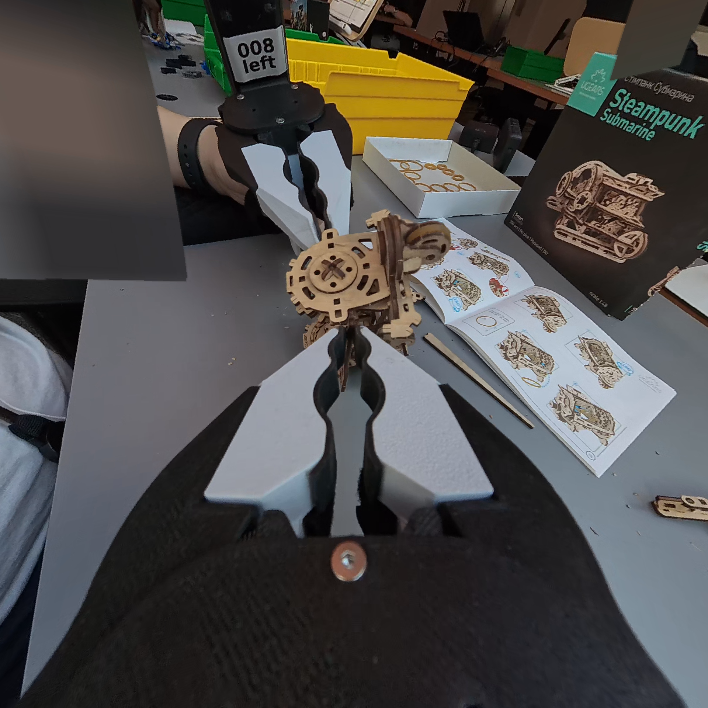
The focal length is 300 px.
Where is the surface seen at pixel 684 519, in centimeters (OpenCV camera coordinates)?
(20.2, 10.1, 18.2)

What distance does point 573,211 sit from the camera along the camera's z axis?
326 mm

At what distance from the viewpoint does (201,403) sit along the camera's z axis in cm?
18.9

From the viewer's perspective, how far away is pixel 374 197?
1.339 ft

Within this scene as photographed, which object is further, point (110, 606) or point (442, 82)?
point (442, 82)

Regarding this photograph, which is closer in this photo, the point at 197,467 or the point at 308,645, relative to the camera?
the point at 308,645

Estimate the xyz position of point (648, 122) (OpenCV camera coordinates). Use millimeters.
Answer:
(253, -199, 256)

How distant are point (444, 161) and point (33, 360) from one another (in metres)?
0.623

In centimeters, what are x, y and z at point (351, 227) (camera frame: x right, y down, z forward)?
(-0.3, -14.9, 35.0)

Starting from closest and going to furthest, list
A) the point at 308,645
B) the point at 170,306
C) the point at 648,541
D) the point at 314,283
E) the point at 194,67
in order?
the point at 308,645, the point at 314,283, the point at 648,541, the point at 170,306, the point at 194,67

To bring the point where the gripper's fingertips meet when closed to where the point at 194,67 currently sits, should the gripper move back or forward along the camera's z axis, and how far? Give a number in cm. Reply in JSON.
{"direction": "forward", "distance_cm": 56.2}

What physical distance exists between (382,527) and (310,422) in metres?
0.111

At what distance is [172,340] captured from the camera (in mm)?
214

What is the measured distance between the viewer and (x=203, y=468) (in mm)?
70

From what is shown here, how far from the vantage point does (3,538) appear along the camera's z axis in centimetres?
18.5

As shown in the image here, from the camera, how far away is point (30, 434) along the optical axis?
203mm

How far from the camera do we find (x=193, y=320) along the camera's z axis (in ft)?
0.749

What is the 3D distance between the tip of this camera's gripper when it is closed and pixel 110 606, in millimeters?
124

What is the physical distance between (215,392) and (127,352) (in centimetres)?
7.0

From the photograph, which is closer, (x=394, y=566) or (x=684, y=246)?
(x=394, y=566)

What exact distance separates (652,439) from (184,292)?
381 millimetres

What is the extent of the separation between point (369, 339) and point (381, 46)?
4039 millimetres

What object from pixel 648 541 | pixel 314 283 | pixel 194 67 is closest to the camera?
pixel 314 283

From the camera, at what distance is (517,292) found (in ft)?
1.030

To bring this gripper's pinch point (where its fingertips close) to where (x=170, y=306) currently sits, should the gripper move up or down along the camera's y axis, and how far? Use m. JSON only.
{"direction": "up", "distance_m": 0.024}

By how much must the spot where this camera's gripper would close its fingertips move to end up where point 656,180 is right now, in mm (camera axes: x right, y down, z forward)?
(263, -137, 104)

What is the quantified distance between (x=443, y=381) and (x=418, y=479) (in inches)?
6.69
